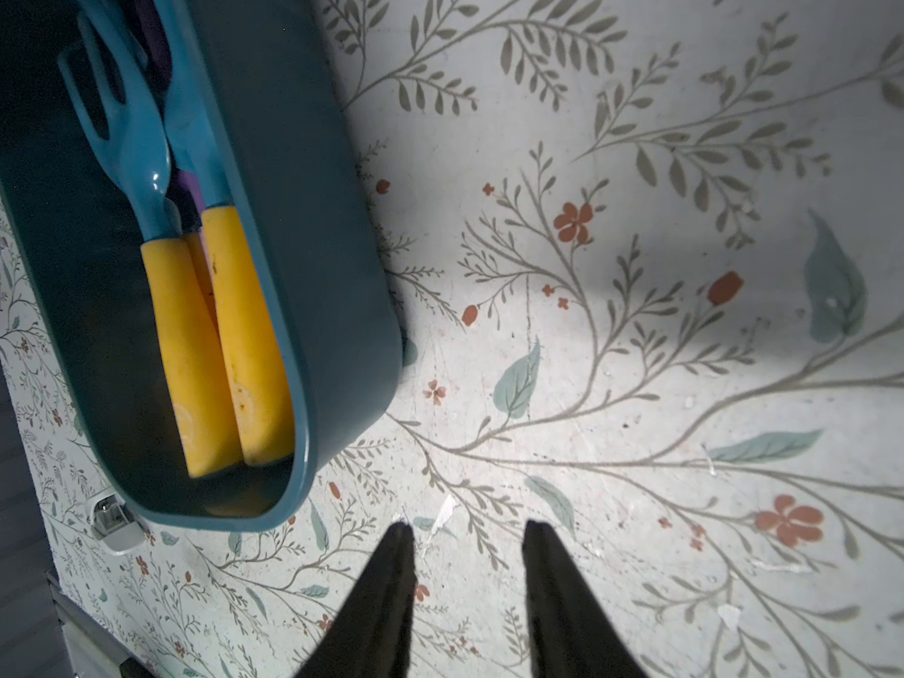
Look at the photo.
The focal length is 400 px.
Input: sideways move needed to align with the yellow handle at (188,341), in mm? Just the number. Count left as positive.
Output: +136
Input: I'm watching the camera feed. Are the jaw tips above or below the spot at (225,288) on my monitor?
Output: below
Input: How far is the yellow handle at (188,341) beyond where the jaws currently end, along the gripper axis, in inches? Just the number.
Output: 4.0
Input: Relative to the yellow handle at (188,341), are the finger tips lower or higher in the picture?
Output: lower
